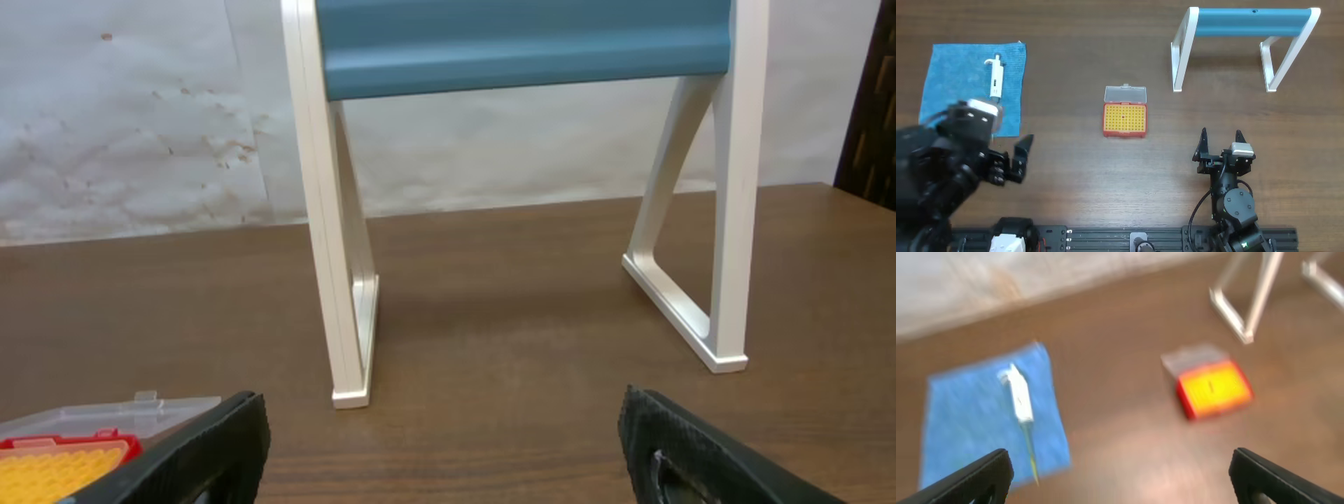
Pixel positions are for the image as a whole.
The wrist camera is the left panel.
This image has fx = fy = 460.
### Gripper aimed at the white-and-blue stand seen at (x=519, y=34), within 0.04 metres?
nope

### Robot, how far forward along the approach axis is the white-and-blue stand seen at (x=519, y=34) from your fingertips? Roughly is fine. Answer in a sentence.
Measured along the approach axis, the fingertips are short of the white-and-blue stand seen at (x=519, y=34) by 10 inches.

